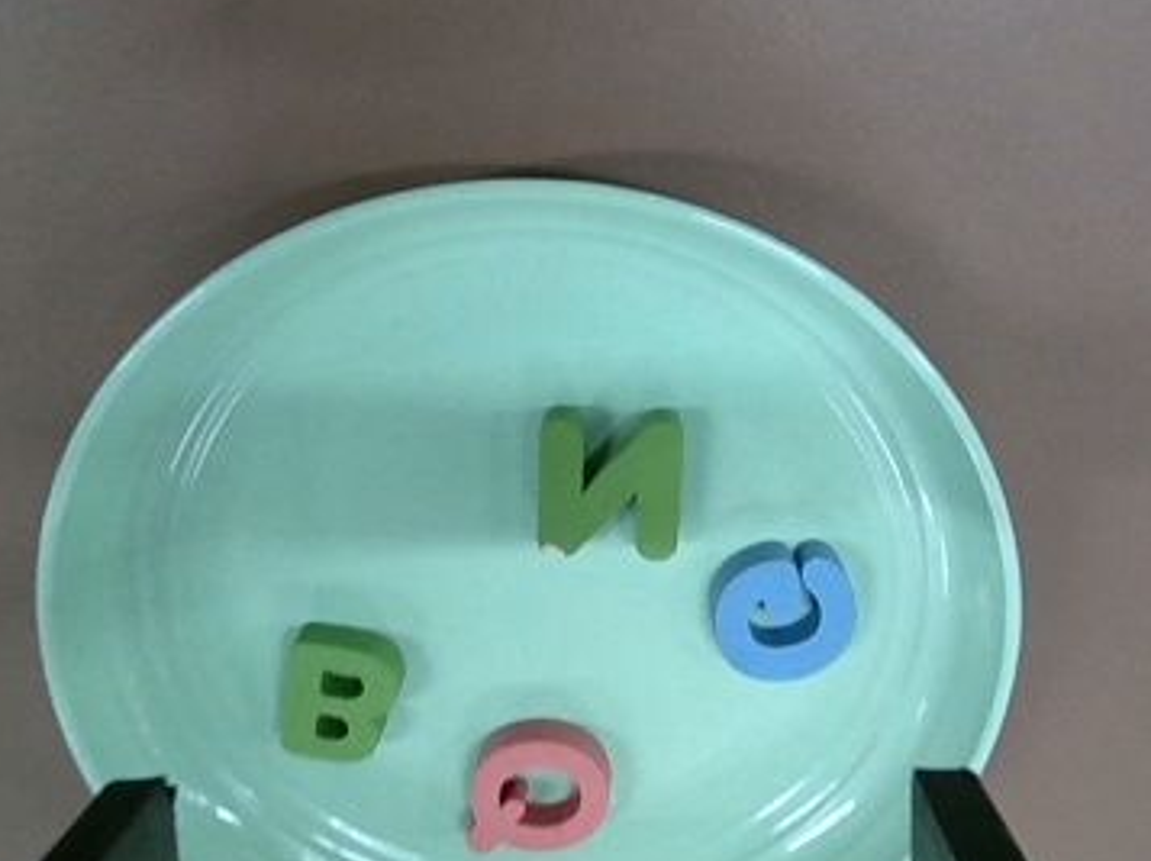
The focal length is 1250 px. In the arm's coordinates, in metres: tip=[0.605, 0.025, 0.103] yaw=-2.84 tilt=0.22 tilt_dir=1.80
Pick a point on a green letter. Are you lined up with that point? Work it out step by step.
Green letter: pixel (636, 465)
Where the gripper would land: (575, 473)
Gap right in the picture ≈ 0.012 m
Gap up in the picture ≈ 0.002 m
Picture right, in the arm's axes = (cos(yaw), sin(yaw)) = (cos(-2.84), sin(-2.84)) = (-0.955, -0.297)
Picture up, in the arm's axes = (-sin(yaw), cos(yaw)) = (0.297, -0.955)
Move = gap right * picture right + gap up * picture up = 0.012 * (-0.955, -0.297) + 0.002 * (0.297, -0.955) = (-0.011, -0.005) m
Goal = tip + move = (0.605, 0.025) + (-0.011, -0.005) = (0.594, 0.020) m
Distance to move = sqrt((-0.011)^2 + (-0.005)^2) = 0.012 m
Lined up (within 0.02 m)? 0.012 < 0.02, so yes
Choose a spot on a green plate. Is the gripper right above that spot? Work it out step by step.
Green plate: pixel (307, 449)
Where the gripper would land: (575, 473)
Gap right in the picture ≈ -0.057 m
Gap up in the picture ≈ 0.003 m
Picture right, in the arm's axes = (cos(yaw), sin(yaw)) = (cos(-2.84), sin(-2.84)) = (-0.955, -0.297)
Picture up, in the arm's axes = (-sin(yaw), cos(yaw)) = (0.297, -0.955)
Move = gap right * picture right + gap up * picture up = -0.057 * (-0.955, -0.297) + 0.003 * (0.297, -0.955) = (0.055, 0.014) m
Goal = tip + move = (0.605, 0.025) + (0.055, 0.014) = (0.660, 0.039) m
Distance to move = sqrt(0.055^2 + 0.014^2) = 0.057 m
Lined up (within 0.02 m)? 0.057 >= 0.02, so no
